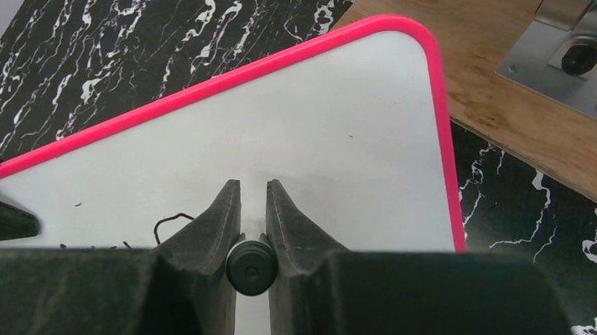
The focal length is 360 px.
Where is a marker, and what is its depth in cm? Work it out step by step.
Location: (251, 266)
Edges: (251, 240), (251, 296)
Span in pixels = 296 − 240 = 56 px
Actual span ≈ 1.6 cm
Depth = focal length × actual span / span in pixels = 360 × 1.6 / 56 = 10.3 cm
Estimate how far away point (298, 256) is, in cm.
7.4
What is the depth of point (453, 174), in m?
0.182
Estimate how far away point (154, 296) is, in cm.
3.5
